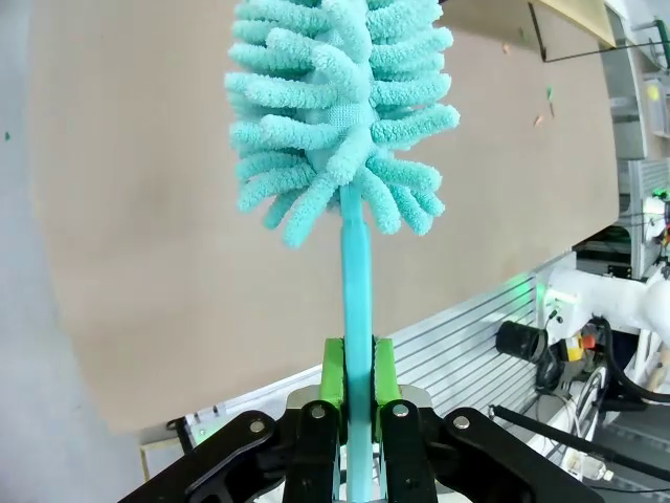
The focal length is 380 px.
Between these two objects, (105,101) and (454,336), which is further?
(454,336)

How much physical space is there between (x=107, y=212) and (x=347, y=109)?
0.284m

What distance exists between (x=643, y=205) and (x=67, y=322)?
7.009 feet

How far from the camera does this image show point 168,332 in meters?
0.333

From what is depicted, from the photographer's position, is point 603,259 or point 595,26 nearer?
point 595,26

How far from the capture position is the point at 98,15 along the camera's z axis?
0.839ft

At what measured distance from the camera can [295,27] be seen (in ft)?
0.315

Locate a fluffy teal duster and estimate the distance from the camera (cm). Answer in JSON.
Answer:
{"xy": [340, 105], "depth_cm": 9.6}

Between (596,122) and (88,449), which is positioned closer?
(596,122)

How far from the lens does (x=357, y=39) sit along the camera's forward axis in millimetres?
90

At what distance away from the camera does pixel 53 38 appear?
9.35 inches

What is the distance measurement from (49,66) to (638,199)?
2130 mm

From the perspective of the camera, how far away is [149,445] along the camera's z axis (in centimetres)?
109.2

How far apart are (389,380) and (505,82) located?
1.933 feet

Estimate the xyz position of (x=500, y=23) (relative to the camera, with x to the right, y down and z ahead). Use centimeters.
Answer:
(28.4, -40.2, 52.4)

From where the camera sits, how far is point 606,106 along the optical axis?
77.7 centimetres

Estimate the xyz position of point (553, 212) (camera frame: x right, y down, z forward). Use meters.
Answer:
(0.414, -0.086, 0.641)

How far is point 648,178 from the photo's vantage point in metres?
1.471
